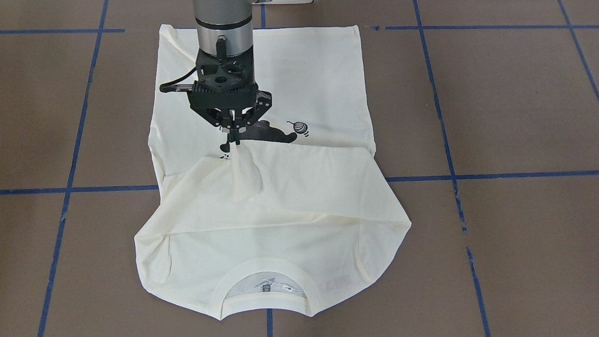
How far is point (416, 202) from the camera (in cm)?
82.7
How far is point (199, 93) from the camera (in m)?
0.500
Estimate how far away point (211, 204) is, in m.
0.806
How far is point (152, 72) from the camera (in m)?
0.929
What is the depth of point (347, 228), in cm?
79.3
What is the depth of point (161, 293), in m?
0.728
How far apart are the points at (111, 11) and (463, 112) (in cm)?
89.1
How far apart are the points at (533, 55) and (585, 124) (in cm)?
20.7
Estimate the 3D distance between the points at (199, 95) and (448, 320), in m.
0.607
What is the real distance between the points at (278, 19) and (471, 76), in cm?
49.4
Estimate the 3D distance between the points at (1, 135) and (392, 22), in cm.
93.7
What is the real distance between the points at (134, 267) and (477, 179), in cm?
71.8
